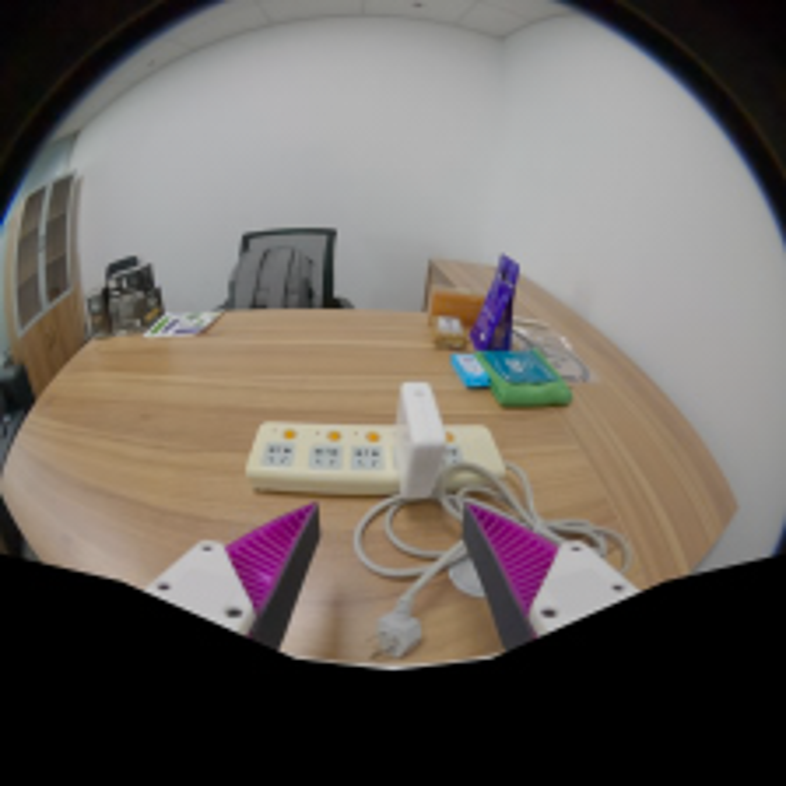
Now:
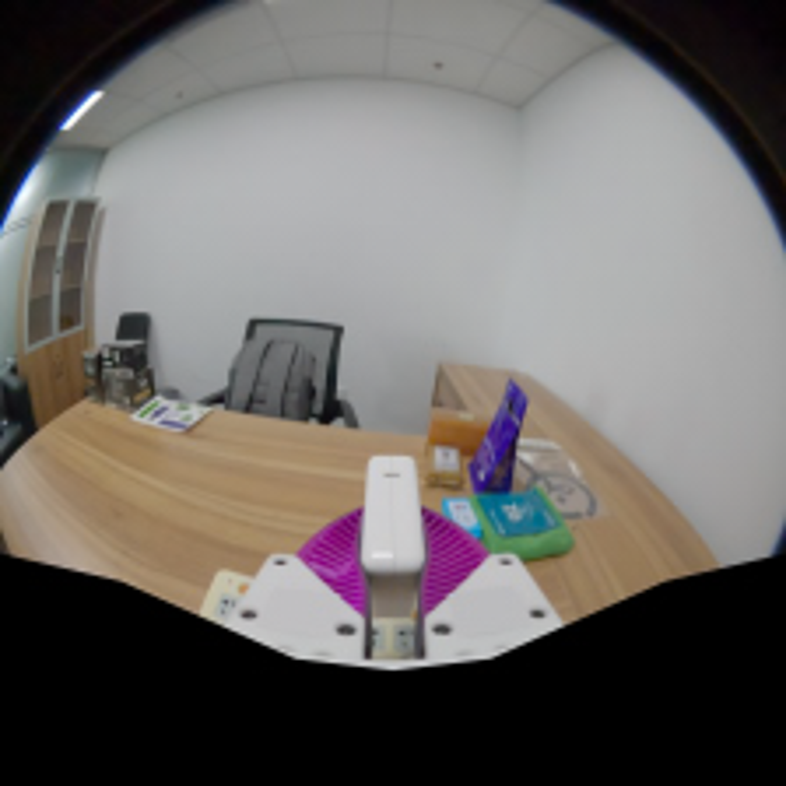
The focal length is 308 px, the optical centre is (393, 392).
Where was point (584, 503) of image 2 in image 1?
[577, 370]
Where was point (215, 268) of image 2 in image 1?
[200, 198]
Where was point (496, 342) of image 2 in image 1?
[484, 241]
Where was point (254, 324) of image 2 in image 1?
[247, 239]
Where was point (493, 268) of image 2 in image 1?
[477, 173]
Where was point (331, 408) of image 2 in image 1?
[330, 303]
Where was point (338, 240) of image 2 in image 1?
[322, 154]
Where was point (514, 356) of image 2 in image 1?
[502, 254]
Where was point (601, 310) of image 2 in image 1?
[585, 212]
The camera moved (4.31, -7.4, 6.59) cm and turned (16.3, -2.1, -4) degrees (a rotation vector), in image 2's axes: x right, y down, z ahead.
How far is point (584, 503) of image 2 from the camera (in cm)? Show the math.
Same point in image 1: (577, 370)
Lens distortion: too large to triangulate
Depth by eye ≈ 48.9 cm
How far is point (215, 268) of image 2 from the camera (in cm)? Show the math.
Same point in image 1: (200, 198)
Lens distortion: too large to triangulate
Depth by eye ≈ 145.8 cm
